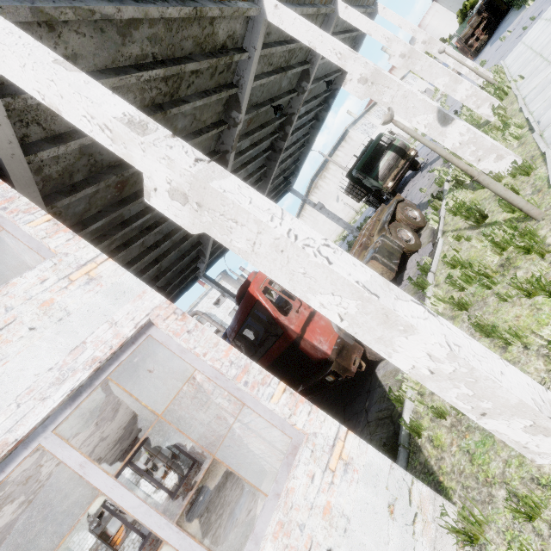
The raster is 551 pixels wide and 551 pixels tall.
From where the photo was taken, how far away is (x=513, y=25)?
2147 cm

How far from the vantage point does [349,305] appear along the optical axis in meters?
2.57

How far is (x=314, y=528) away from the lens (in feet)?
8.47

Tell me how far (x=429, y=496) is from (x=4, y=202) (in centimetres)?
599

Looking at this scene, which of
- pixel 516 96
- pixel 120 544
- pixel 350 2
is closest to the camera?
pixel 516 96

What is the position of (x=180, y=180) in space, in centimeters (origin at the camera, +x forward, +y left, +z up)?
(260, 90, 90)

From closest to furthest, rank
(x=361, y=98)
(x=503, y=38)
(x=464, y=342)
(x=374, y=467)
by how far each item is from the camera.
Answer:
(x=464, y=342) < (x=374, y=467) < (x=361, y=98) < (x=503, y=38)

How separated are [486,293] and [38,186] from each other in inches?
348

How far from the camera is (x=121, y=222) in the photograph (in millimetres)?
8711

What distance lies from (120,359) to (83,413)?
205 centimetres

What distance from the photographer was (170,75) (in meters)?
6.55

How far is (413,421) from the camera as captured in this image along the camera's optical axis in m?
4.24

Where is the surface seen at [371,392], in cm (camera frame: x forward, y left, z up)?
(636, -222, -269)

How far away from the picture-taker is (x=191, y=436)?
7.49 metres

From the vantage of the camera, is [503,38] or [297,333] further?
[503,38]

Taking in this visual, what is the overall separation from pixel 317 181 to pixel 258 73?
33.4 m

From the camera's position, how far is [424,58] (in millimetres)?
10789

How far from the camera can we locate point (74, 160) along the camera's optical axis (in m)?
5.84

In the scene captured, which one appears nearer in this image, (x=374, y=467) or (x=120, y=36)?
(x=374, y=467)

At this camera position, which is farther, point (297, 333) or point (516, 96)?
point (516, 96)

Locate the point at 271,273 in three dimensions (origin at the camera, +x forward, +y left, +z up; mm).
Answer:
(2822, 40, 22)

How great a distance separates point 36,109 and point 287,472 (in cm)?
656

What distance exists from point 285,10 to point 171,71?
3.55m
